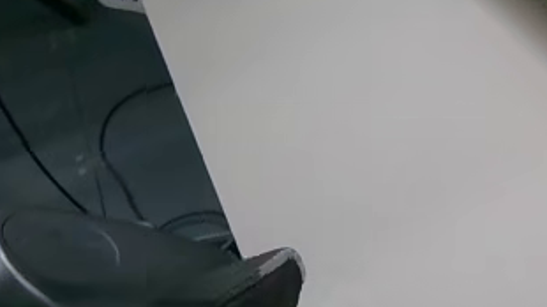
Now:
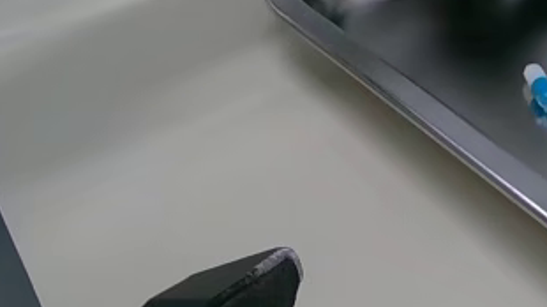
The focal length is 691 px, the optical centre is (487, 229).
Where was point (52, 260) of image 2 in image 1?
[188, 50]
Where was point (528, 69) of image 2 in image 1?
out of view
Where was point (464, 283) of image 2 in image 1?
[518, 81]
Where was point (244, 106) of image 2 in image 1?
out of view
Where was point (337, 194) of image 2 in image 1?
[420, 10]
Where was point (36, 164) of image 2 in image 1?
out of view
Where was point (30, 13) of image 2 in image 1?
out of view
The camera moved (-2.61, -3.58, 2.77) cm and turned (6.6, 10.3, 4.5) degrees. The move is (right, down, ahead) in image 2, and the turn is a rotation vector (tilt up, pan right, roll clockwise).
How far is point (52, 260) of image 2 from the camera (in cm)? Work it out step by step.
In image 1: (188, 50)
Lens distortion: too large to triangulate
Depth ≈ 20.1 cm
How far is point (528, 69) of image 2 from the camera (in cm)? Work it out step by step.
In image 1: out of view, so can't triangulate
Depth ≈ 25.6 cm
